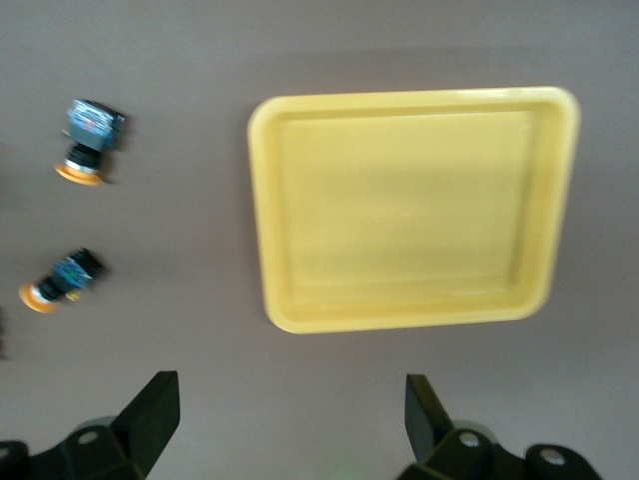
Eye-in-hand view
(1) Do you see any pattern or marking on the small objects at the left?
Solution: Yes, their blue parts have a mottled pattern of lighter and darker patches, though it's too blurry to make out in detail.
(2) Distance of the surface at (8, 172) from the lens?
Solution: 409 millimetres
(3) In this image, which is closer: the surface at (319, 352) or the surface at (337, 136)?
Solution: the surface at (337, 136)
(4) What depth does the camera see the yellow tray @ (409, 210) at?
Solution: 444 millimetres
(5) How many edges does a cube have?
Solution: Twelve edges
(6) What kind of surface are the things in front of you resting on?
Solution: A plain, smooth grey surface
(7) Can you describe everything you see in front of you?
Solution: An empty yellow tray with rounded corners lies on a plain grey surface. To its left are two small objects with blue and black parts and orange ends, and a bit of something dark shows at the left edge. My two black gripper fingers reach in from the bottom of the view.
